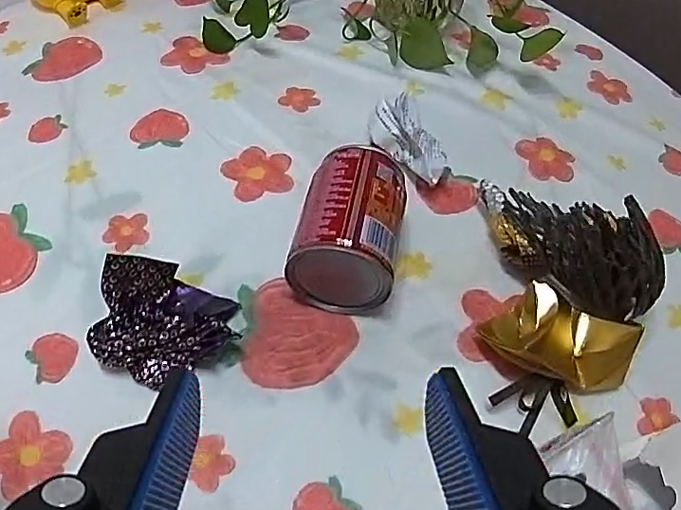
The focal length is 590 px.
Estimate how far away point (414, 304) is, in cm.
37.3
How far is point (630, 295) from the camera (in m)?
0.312
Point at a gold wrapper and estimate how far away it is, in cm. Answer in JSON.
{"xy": [551, 338], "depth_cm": 31.9}
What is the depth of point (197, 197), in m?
0.423
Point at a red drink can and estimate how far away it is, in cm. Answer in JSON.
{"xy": [340, 265], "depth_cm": 33.2}
